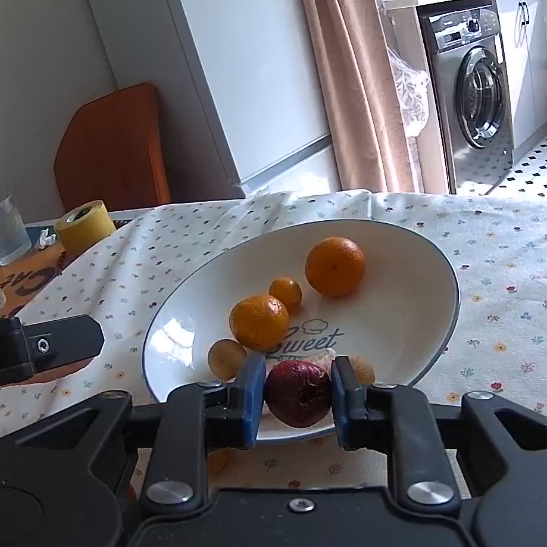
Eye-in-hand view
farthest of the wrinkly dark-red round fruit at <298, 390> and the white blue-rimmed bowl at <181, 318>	the white blue-rimmed bowl
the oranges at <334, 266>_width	1.8 inches
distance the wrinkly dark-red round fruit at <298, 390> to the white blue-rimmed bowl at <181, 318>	8.6 inches
